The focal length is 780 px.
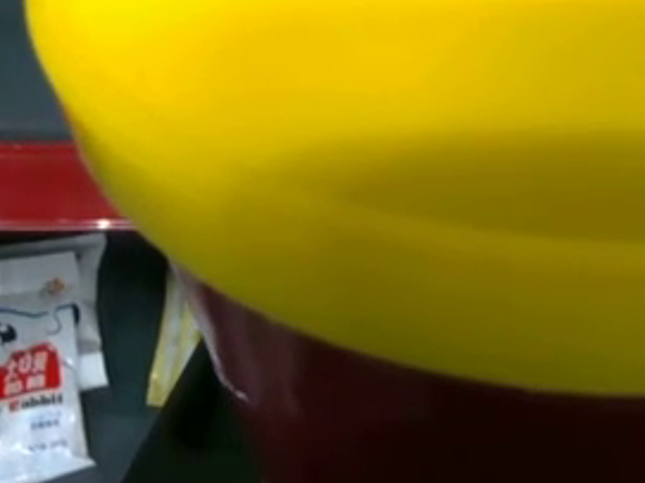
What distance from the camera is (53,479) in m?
0.68

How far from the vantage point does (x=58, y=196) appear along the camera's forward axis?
14.19 inches

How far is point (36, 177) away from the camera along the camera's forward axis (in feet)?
1.17

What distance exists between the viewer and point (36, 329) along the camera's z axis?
2.390 feet

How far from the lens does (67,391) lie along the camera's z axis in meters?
0.70

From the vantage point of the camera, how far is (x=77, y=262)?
2.590 feet
